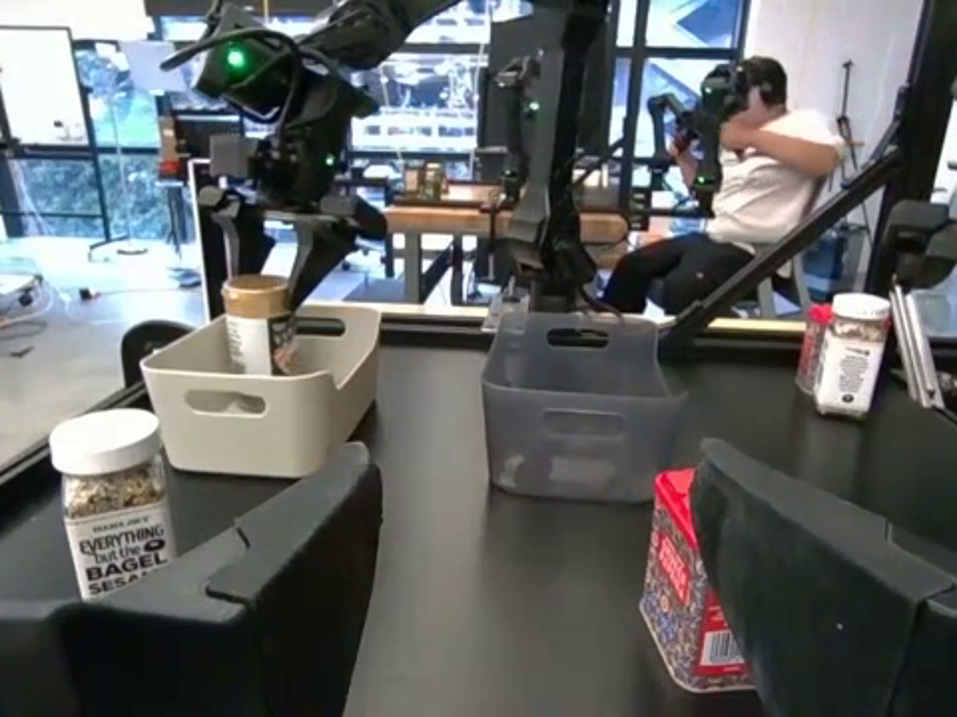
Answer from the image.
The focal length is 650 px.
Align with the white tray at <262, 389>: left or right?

Left, that's it.

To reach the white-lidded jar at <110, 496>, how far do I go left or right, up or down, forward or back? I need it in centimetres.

Travel 20 cm left, 12 cm down and 19 cm forward.

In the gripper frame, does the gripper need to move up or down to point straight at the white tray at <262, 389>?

To aim directly at the white tray at <262, 389>, the end effector must shift, in its own frame, down.

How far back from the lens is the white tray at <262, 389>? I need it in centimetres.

About 47 cm.

